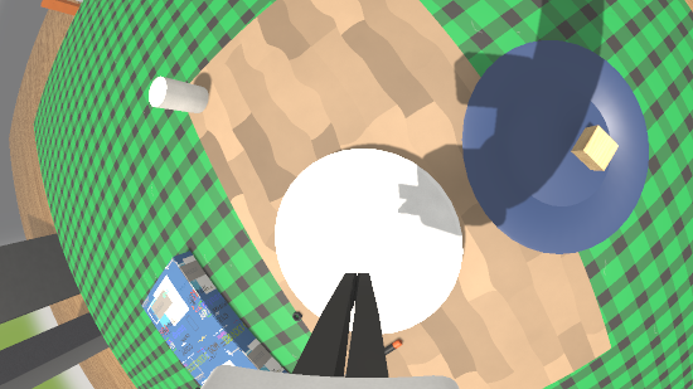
Kindly provide the distance between the book @ 202,322 and the plate @ 369,234.
Answer:
24.1 cm
In this picture, how far from the camera is the point at 382,110?
Answer:
26.3 cm
Could you tell me how far apart the cube @ 595,147 and the cylinder @ 178,96 really are?
Answer:
39.4 cm
Who is nearer to the camera, the cube @ 595,147 or the plate @ 369,234?
Answer:
The cube
Could you estimate how far the point at 233,270 is from the camera?
Answer:
33.5 cm
